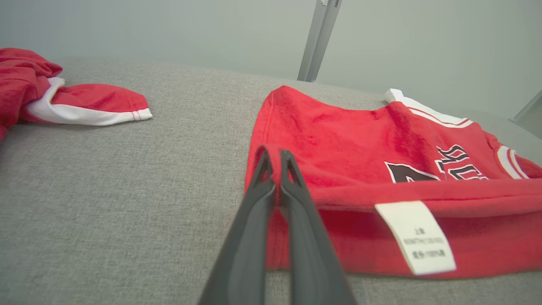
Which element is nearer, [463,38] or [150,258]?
[150,258]

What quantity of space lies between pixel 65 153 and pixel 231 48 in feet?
1.704

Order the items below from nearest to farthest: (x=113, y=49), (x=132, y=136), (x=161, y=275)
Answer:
(x=161, y=275)
(x=132, y=136)
(x=113, y=49)

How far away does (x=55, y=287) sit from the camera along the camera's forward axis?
0.340ft

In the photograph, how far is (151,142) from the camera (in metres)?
0.187

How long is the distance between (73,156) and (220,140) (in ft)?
0.393

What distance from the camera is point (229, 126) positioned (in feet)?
0.733

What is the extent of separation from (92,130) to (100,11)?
512mm

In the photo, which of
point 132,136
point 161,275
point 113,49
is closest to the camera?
point 161,275

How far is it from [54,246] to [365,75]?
0.745 m

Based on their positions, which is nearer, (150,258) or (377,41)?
(150,258)

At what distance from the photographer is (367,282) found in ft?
0.443

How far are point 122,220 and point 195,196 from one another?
0.160 feet

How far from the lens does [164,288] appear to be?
0.375 ft

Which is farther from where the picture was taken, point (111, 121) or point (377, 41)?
point (377, 41)

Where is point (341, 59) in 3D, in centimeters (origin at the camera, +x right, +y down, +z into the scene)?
(20.7, -26.1, 62.1)

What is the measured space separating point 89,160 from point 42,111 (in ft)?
0.223

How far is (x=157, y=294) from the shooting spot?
11.2 centimetres

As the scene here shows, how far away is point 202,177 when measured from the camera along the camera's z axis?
170mm

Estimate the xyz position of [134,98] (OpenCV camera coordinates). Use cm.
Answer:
(-14.3, -4.9, 21.2)

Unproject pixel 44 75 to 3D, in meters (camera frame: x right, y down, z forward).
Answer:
(-0.240, -0.074, 0.203)

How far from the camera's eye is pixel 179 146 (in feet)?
0.620

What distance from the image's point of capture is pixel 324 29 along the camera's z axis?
557 millimetres
